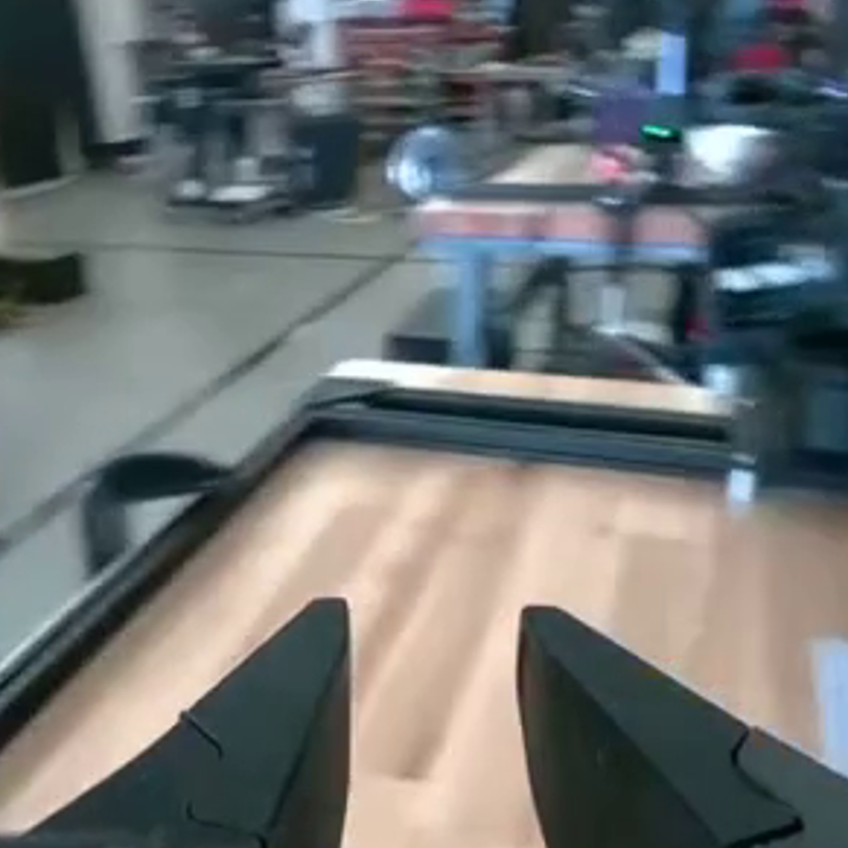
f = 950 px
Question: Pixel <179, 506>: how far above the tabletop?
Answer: Roughly 1.7 cm

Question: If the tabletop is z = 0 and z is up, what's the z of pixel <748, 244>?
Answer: Roughly 18.6 cm

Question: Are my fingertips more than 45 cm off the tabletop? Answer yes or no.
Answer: No

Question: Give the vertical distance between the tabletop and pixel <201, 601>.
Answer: Roughly 0.0 cm

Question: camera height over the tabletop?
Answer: Roughly 28.5 cm

